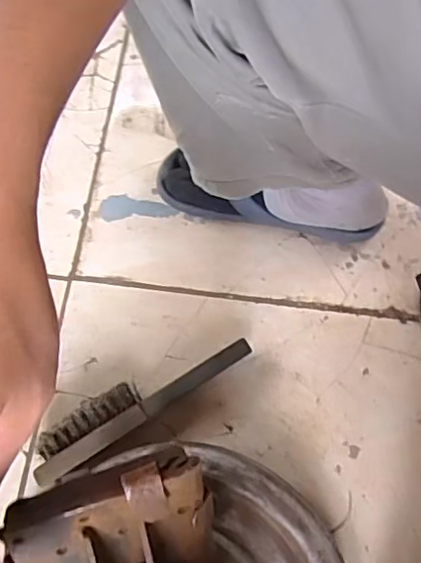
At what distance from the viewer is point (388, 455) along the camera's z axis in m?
0.590

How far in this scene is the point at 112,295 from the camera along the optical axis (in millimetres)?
647

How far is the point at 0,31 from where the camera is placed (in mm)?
165

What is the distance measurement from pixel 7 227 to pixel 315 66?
0.663ft

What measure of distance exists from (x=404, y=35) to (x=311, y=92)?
0.179ft

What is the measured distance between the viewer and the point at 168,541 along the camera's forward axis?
0.281m

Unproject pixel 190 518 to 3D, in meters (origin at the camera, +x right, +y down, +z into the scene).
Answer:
(-0.010, 0.110, 0.278)

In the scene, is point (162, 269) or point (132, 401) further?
point (162, 269)

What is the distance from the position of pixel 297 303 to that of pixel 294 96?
35.2 cm

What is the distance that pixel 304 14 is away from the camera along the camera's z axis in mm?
276

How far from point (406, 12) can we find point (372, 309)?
397 millimetres

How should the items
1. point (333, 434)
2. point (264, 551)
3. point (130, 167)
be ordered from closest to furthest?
point (264, 551)
point (333, 434)
point (130, 167)

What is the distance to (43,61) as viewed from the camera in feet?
0.564

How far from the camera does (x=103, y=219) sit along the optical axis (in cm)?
67.4

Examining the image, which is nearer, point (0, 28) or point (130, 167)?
point (0, 28)

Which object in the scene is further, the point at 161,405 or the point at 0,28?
the point at 161,405

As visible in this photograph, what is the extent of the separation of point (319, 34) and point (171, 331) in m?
0.402

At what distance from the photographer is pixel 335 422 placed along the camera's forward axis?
1.975ft

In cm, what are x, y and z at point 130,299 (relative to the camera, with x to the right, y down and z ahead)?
(-9.0, 1.8, 64.5)

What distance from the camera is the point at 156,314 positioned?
64.0 cm

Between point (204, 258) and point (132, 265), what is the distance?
0.082 meters

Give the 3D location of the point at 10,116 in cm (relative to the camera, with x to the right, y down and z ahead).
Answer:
(-6.1, -5.0, 16.9)

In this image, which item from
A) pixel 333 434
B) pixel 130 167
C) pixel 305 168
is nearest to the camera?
pixel 305 168
